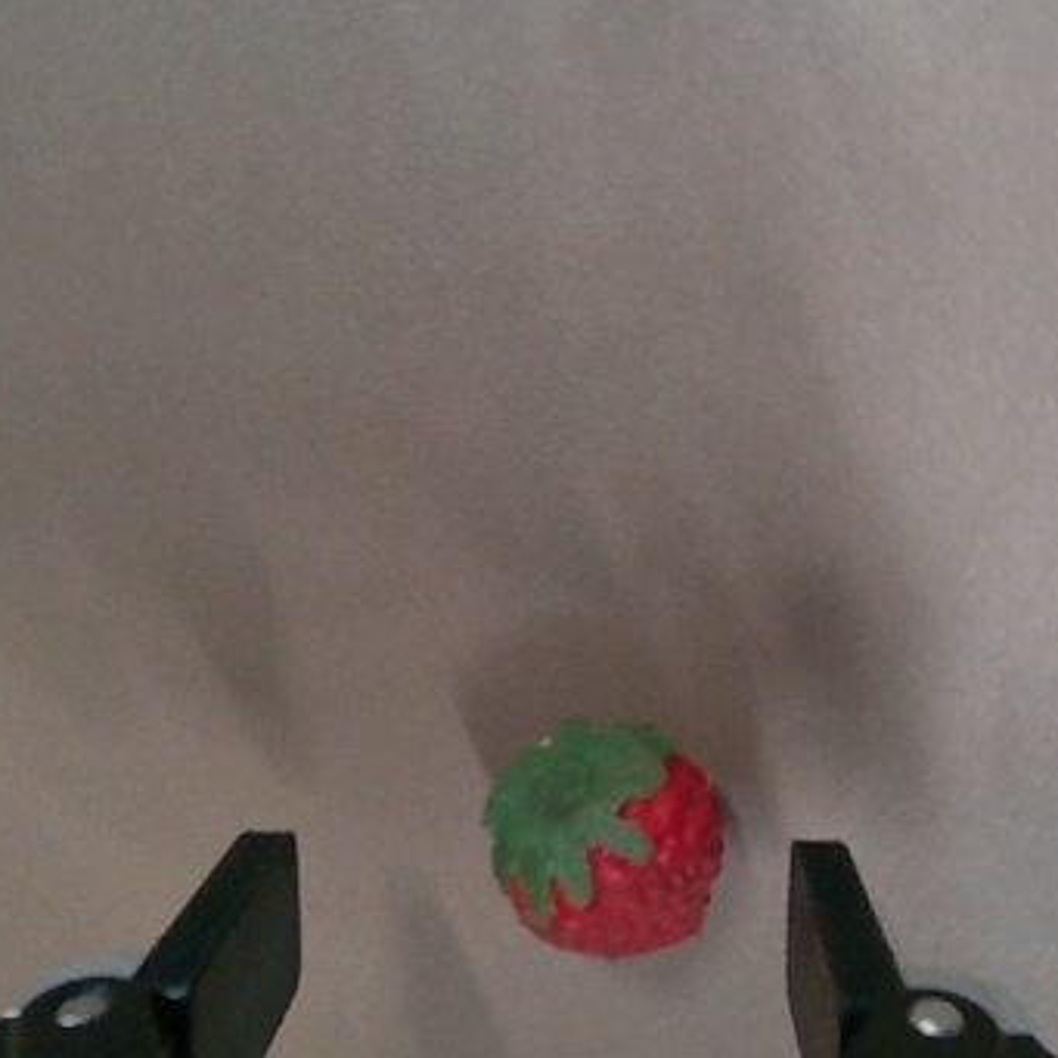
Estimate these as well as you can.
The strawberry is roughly 30 mm across.
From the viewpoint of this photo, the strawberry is 154 mm away.
